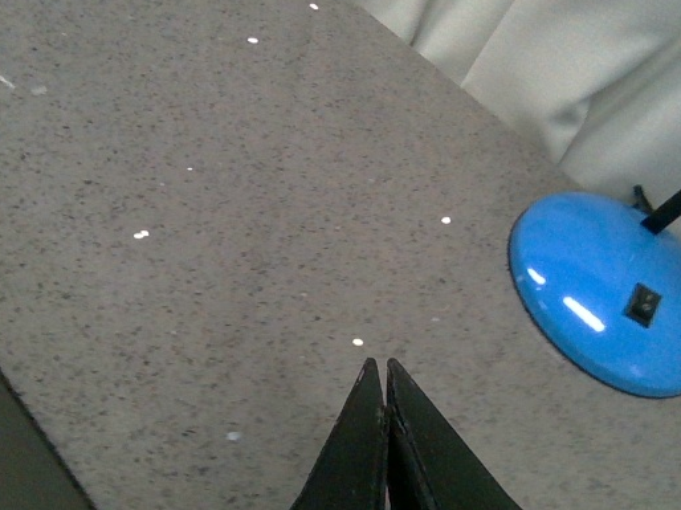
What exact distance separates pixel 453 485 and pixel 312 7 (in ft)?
1.425

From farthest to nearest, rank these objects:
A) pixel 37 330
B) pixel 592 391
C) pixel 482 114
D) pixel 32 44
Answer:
1. pixel 482 114
2. pixel 32 44
3. pixel 592 391
4. pixel 37 330

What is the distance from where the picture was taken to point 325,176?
32.1cm

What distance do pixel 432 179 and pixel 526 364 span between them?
0.133m

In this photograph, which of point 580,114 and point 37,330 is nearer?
point 37,330

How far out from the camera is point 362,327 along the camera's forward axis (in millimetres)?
266

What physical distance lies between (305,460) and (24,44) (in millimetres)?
288

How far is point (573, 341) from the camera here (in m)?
0.289

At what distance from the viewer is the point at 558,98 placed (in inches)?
14.36

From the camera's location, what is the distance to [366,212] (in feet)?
1.032

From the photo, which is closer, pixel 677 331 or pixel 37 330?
pixel 37 330

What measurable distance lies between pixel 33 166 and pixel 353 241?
0.171 metres

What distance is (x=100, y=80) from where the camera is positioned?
31.0 cm

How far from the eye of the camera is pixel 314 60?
0.390m

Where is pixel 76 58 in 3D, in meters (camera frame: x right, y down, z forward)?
(-0.161, -0.119, 0.314)

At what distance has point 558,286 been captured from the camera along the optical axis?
0.299 m

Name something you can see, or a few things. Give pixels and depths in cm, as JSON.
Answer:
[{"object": "pale curtain", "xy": [590, 23], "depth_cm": 32.5}]

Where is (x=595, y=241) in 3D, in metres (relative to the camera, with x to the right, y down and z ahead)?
(0.149, -0.008, 0.313)
